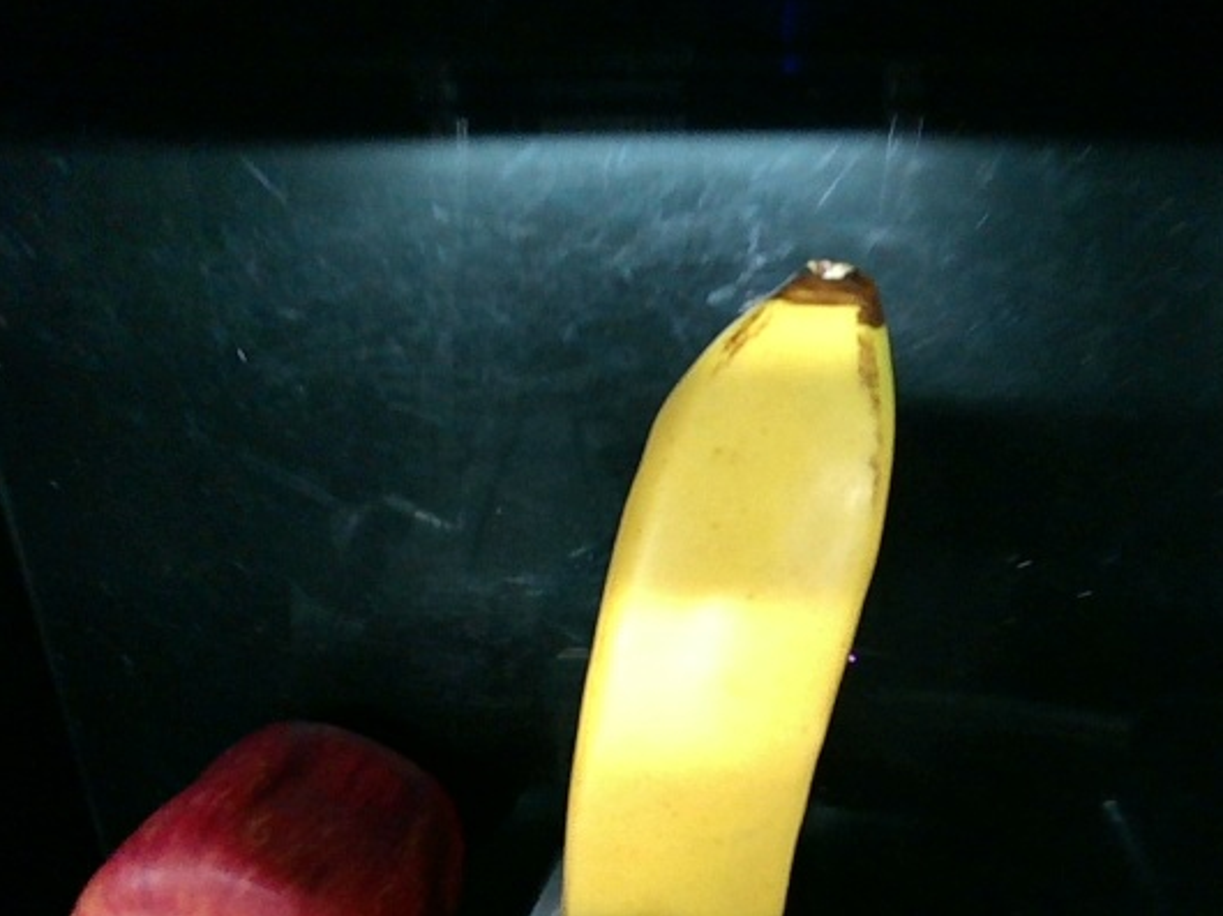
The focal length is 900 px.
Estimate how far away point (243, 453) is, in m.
0.195
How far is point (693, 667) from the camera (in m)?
0.115
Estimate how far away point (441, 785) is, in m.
0.218
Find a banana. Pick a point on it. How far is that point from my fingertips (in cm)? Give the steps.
Where the fingertips would meet: at (684, 897), depth ~ 16.4 cm
Banana: at (758, 504), depth ~ 11.4 cm
Ahead = object depth - fingertip depth = 11.4 - 16.4 = -5.0 cm
Right of the fingertips ~ 1.2 cm
Down from the fingertips ~ -6.9 cm
Straight-line distance = sqrt(ahead**2 + right**2 + down**2) = sqrt((-5.0)**2 + 1.2**2 + (-6.9)**2) = 8.6 cm
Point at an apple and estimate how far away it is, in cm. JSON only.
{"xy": [310, 850], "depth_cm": 17.4}
